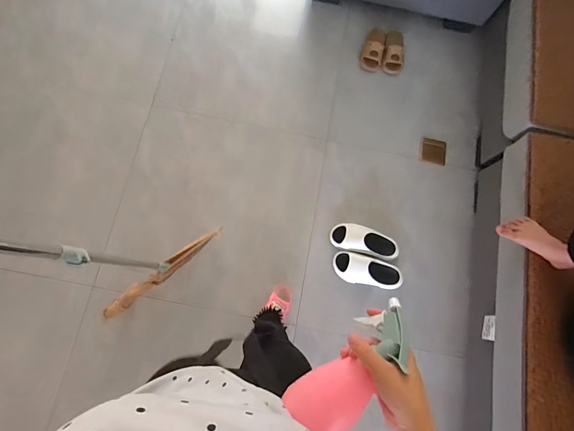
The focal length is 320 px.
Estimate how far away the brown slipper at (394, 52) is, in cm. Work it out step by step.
Edge pixels: (398, 31), (391, 75)
Physical size parallel to the image plane ≈ 21.0 cm
Apparent size = √((398 − 391)² + (75 − 31)²) = 45 px
Depth = focal length × physical size ÷ apparent size = 320 × 21.0 ÷ 45 = 149.3 cm
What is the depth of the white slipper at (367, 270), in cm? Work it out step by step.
Edge pixels: (332, 264), (402, 276)
Physical size parallel to the image plane ≈ 28.0 cm
Apparent size = √((402 − 332)² + (276 − 264)²) = 71 px
Depth = focal length × physical size ÷ apparent size = 320 × 28.0 ÷ 71 = 126.2 cm
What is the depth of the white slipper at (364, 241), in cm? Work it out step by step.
Edge pixels: (329, 233), (398, 250)
Physical size parallel to the image plane ≈ 28.6 cm
Apparent size = √((398 − 329)² + (250 − 233)²) = 71 px
Depth = focal length × physical size ÷ apparent size = 320 × 28.6 ÷ 71 = 128.9 cm
